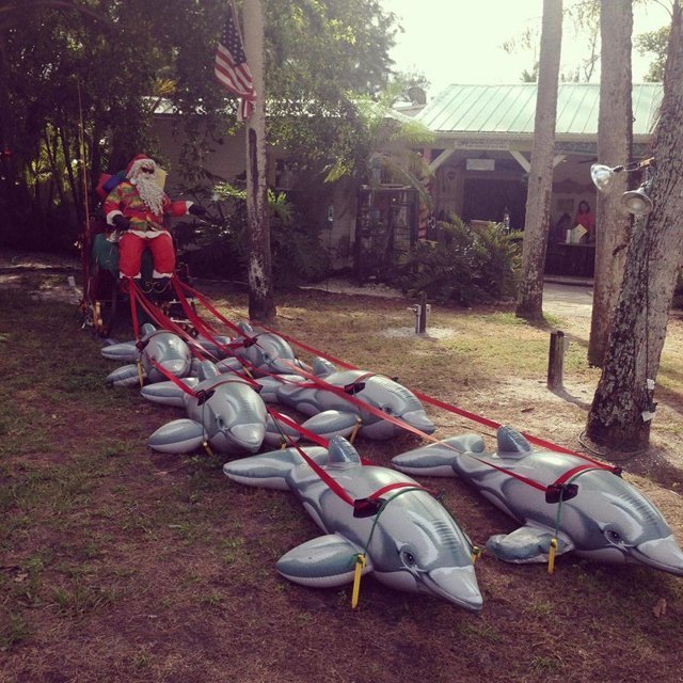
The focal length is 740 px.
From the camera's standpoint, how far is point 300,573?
11.5 ft

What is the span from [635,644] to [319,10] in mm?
9866

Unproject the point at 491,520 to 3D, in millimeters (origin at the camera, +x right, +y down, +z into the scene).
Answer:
(890, 1061, 4391)

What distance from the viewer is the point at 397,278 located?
14.0 metres

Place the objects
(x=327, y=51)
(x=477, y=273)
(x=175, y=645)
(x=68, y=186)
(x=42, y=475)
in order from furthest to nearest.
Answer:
(x=68, y=186), (x=477, y=273), (x=327, y=51), (x=42, y=475), (x=175, y=645)

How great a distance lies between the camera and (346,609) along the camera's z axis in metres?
3.40

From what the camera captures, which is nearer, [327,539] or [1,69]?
[327,539]

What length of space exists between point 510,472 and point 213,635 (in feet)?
6.20

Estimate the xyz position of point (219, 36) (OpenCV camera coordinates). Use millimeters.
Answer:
(-1734, -4323, 10492)

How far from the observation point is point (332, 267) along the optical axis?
611 inches

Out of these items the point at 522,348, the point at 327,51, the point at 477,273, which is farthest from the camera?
the point at 477,273

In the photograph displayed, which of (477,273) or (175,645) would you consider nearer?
(175,645)

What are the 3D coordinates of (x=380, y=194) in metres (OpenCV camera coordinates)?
(0.77, -2.89, 14.56)

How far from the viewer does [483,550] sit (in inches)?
157

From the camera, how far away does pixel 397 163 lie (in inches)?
616

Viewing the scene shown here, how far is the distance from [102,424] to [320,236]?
32.7ft

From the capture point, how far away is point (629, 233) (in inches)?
303

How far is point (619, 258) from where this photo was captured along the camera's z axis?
784 cm

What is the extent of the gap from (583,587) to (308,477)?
61.2 inches

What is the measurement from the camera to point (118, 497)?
4.43 meters

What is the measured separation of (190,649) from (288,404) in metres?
3.14

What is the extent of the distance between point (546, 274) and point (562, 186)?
3223mm
